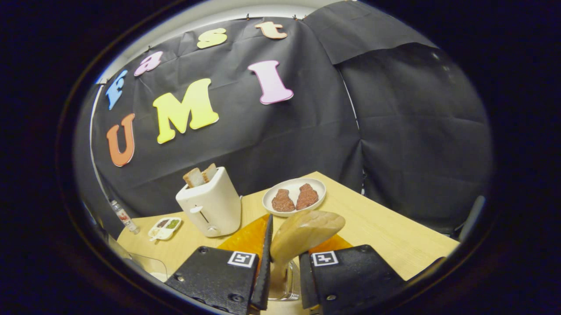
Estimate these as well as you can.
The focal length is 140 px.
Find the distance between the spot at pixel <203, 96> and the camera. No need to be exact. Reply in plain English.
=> The camera is 54 centimetres from the spot at pixel <203, 96>.
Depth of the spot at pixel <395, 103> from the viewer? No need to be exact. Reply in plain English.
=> The depth is 47 centimetres.
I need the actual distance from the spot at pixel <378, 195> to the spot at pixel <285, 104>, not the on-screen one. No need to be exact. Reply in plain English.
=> My estimate is 83 centimetres.
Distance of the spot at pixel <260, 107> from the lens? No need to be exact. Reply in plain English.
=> Looks like 61 centimetres.
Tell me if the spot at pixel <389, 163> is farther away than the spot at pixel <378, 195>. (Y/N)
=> N
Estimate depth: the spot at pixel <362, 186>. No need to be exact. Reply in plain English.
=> Estimated at 83 centimetres.
